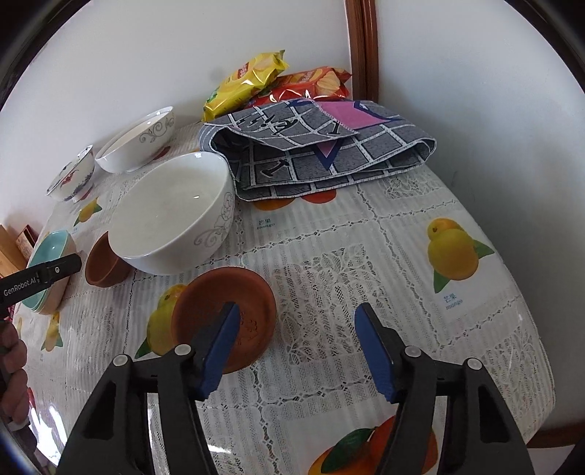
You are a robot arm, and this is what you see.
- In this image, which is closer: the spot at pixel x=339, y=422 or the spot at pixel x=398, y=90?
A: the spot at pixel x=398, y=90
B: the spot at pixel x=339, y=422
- B
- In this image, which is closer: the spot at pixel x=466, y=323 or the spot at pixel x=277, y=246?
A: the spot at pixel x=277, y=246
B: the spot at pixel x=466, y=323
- B
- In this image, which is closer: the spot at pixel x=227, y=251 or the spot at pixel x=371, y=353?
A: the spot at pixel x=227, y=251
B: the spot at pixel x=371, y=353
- B
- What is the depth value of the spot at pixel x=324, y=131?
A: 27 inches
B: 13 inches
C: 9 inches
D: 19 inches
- C
